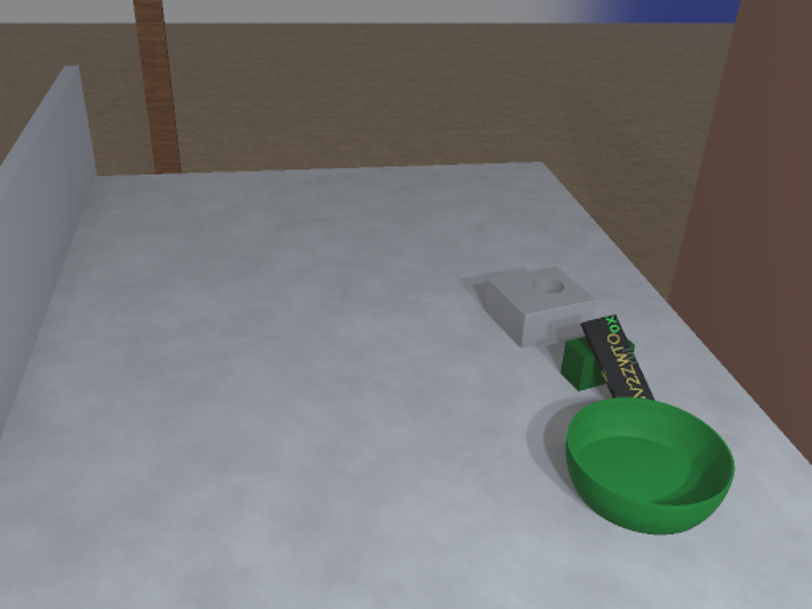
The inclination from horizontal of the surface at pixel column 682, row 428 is 80°.
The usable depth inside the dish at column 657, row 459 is 1.6 in.
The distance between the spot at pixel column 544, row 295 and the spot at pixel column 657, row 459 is 9.8 in.
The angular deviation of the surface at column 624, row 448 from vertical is 90°.
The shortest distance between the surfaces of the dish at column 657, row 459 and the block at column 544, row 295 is 6.3 in.
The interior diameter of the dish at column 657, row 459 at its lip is 5.7 in.
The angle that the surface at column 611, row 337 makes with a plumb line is 55°.
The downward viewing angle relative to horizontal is 31°.
